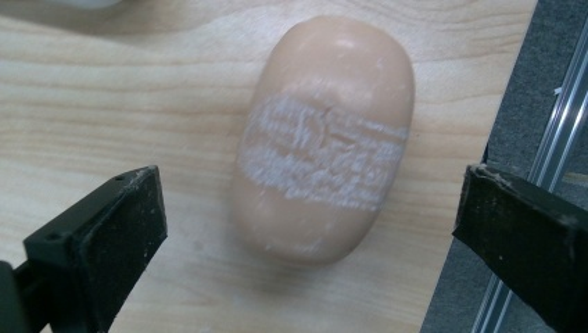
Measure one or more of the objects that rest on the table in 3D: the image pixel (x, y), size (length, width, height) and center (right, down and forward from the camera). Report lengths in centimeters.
1. beige soap bar: [321, 151]; [8.5, 5.3, 2.7]; [0.9, -0.9, 11.1] cm

